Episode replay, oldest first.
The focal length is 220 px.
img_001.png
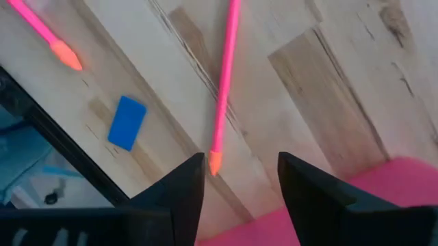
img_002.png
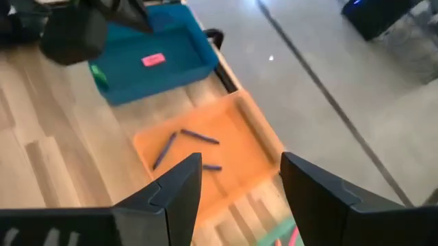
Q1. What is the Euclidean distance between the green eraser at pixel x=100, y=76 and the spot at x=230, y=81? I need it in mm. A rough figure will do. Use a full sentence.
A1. The Euclidean distance from the green eraser at pixel x=100, y=76 to the spot at x=230, y=81 measures 294 mm.

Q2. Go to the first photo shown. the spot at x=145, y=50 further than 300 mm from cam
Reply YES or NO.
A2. NO

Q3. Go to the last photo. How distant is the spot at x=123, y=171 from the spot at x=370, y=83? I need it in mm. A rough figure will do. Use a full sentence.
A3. The spot at x=123, y=171 lies at a distance from the spot at x=370, y=83 of about 2584 mm.

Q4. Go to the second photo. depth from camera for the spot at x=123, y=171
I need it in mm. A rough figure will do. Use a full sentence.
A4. Looking through the camera, the spot at x=123, y=171 is about 414 mm away.

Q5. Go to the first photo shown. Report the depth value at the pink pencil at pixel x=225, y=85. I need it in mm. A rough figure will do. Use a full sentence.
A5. The depth of the pink pencil at pixel x=225, y=85 is 168 mm.

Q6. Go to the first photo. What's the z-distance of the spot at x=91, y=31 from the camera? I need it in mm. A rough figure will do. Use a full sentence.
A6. The photo places the spot at x=91, y=31 at a depth of 165 mm.

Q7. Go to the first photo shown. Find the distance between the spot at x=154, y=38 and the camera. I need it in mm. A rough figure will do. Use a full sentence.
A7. Along the camera's viewing axis, the spot at x=154, y=38 is 163 mm out.

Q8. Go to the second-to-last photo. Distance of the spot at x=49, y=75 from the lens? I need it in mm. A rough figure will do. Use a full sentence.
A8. The camera sees the spot at x=49, y=75 at a depth of 181 mm.

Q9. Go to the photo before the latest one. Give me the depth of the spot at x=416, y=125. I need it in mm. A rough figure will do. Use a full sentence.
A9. Along the camera's viewing axis, the spot at x=416, y=125 is 172 mm out.

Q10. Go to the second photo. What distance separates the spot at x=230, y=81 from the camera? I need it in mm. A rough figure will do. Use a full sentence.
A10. The estimated depth of the spot at x=230, y=81 from the camera is 563 mm.

